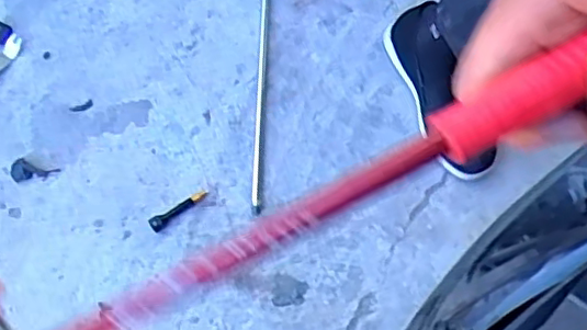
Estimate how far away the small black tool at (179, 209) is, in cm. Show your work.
Opposite edges: (151, 228), (203, 190)
True size across the line of sight ≈ 8.8 cm
Apparent size = sqrt((203 - 151)^2 + (228 - 190)^2) = 64 px
Focal length ≈ 660 px
Distance = focal length * true size / apparent size = 660 * 8.8 / 64 = 90.8 cm
